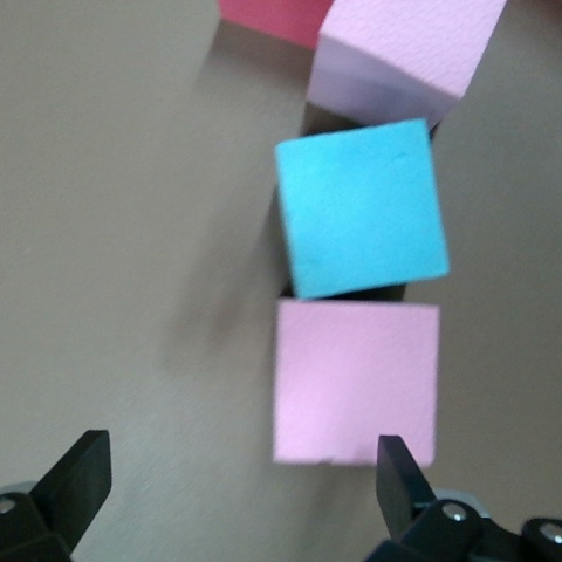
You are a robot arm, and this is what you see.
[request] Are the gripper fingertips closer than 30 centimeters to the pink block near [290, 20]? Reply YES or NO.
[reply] YES
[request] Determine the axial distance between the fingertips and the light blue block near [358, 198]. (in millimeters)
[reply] The light blue block near [358, 198]: 19 millimeters.
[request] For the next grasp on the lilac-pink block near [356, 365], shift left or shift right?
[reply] Right.
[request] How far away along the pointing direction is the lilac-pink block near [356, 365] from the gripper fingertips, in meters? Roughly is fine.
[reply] 0.01 meters in the pointing direction.
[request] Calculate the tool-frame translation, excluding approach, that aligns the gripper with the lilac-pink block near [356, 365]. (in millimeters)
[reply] The gripper should go 42 millimeters to the right and 32 millimeters up.
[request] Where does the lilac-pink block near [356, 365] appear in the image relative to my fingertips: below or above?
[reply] The lilac-pink block near [356, 365] appears above the fingertips in the image.
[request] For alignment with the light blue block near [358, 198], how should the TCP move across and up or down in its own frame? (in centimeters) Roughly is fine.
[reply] The alignment correction needed for the light blue block near [358, 198] in the tool frame is 4 centimeters to the right and 9 centimeters up.
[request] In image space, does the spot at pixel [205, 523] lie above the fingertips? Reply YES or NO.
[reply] NO.
